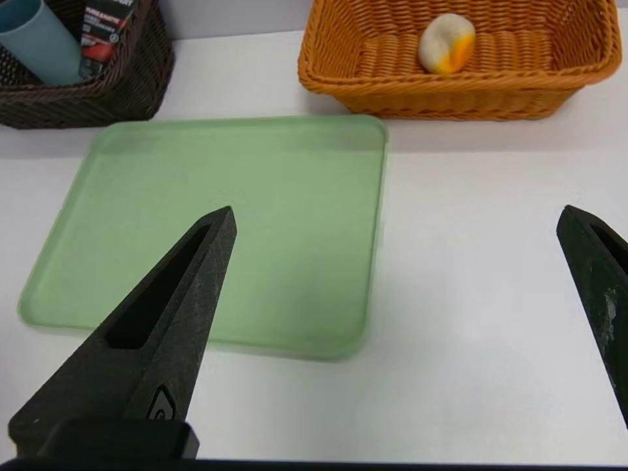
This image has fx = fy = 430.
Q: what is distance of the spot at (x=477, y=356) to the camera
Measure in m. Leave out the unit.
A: 0.338
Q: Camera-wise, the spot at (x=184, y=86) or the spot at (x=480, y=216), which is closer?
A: spot at (x=480, y=216)
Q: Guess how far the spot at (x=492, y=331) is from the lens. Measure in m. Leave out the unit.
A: 0.343
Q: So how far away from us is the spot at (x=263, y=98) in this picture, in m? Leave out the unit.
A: 0.547
